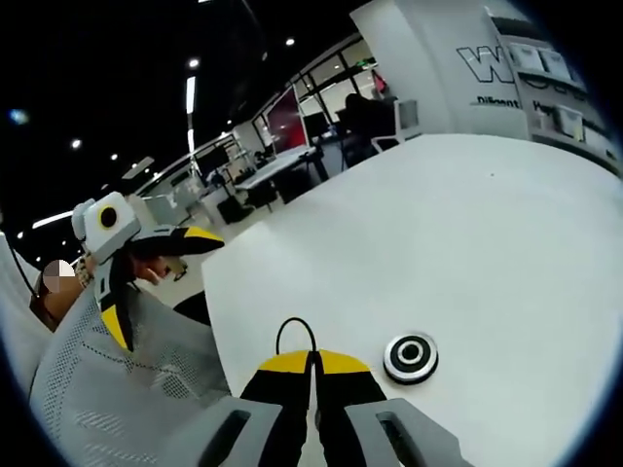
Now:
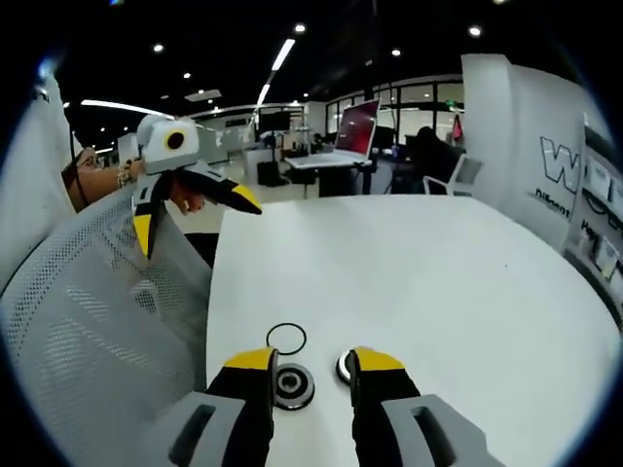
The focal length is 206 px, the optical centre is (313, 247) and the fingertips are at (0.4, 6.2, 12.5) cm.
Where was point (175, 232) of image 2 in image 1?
[159, 308]
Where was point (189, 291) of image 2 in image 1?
[201, 360]
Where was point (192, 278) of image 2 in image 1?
[195, 345]
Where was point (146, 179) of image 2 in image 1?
[100, 270]
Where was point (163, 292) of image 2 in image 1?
[185, 371]
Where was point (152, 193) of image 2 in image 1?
[109, 281]
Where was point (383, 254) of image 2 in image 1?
[369, 227]
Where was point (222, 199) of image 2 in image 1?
[181, 251]
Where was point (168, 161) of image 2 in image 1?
[112, 240]
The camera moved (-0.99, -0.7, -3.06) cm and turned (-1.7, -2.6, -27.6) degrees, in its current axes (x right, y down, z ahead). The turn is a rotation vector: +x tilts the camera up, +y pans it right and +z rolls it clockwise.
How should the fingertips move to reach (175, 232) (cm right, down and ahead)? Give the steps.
In image 1: (159, 308)
Lens distortion: too large to triangulate
Depth by eye ≈ 26.1 cm
Right of the camera ≈ -20.9 cm
Down from the camera ≈ -2.3 cm
Offset = (right, down, depth) − fingertips = (-20.9, -2.3, 26.1) − (0.4, 6.2, 12.5) = (-21.3, -8.5, 13.6) cm
Would the fingertips close on that exact spot? no
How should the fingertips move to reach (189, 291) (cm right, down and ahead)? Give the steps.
In image 1: (201, 360)
Lens distortion: too large to triangulate
Depth by eye ≈ 24.9 cm
Right of the camera ≈ -17.6 cm
Down from the camera ≈ 6.2 cm
Offset = (right, down, depth) − fingertips = (-17.6, 6.2, 24.9) − (0.4, 6.2, 12.5) = (-18.0, 0.0, 12.4) cm
Would the fingertips close on that exact spot? no
